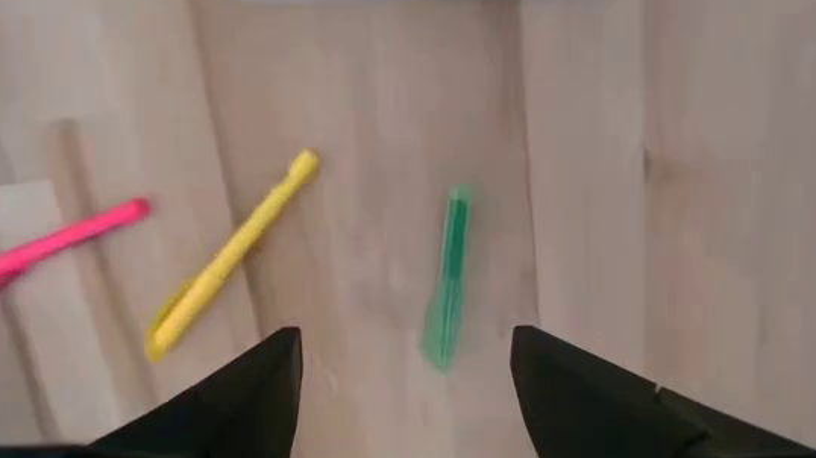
Prompt: If the slim translucent green marker seen at column 442, row 329 were shoved straight away from the yellow marker seen at column 182, row 308, which way would it slide in the camera's view, left or right?
A. right
B. left
Response: A

Prompt: If a push sent the slim translucent green marker seen at column 442, row 329 sliding away from the yellow marker seen at column 182, row 308, which direction would it head from the camera's viewpoint, right or left?
A. right
B. left
Response: A

